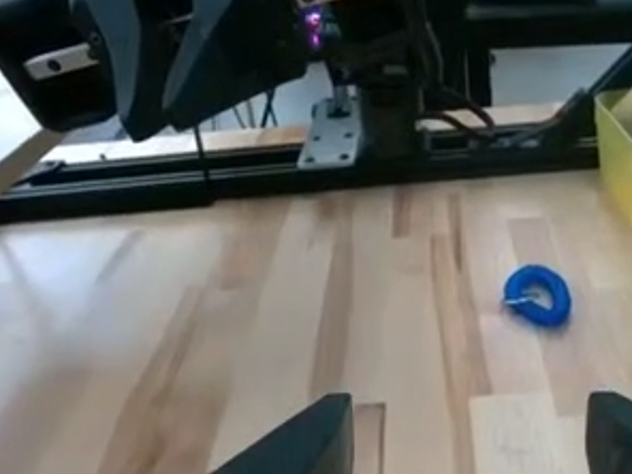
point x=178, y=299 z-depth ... 49 cm
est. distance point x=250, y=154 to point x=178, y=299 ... 21 cm
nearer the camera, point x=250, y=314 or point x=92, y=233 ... Point x=250, y=314
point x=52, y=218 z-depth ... 64 cm
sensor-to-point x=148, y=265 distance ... 54 cm
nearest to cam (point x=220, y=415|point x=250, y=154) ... Point x=220, y=415
